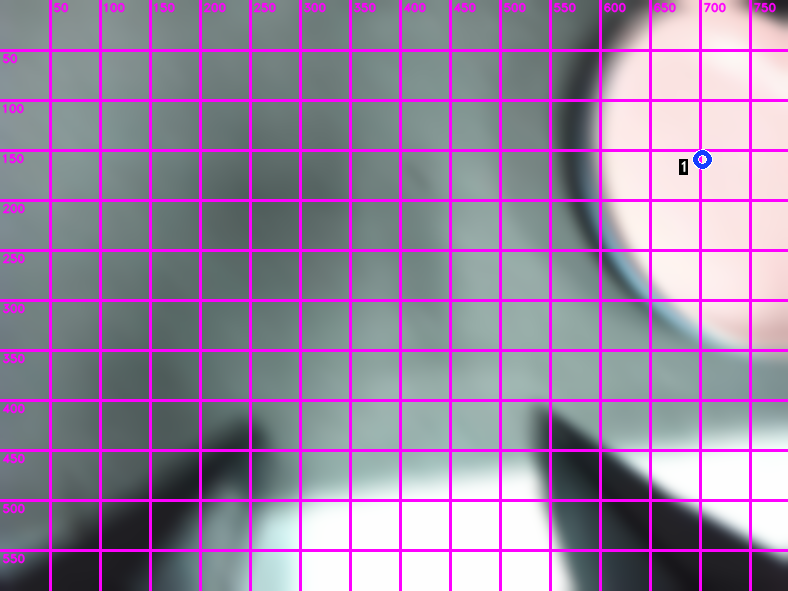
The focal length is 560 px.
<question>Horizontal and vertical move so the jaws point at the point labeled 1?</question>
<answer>Right 175 millimetres / up 31 millimetres</answer>
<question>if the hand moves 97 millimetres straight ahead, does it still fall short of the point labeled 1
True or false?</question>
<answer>True</answer>
